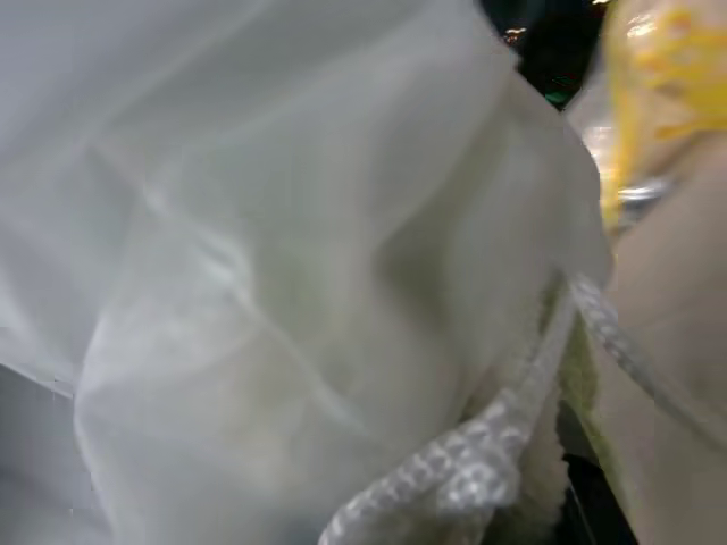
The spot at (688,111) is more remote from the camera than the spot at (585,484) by 22 centimeters.
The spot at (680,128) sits 28 centimeters from the camera.
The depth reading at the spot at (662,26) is 25 centimeters.
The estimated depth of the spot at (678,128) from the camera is 28 centimeters.
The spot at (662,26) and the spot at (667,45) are 1 centimeter apart.
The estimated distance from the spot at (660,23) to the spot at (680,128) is 7 centimeters.
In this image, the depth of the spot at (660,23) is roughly 25 centimeters.
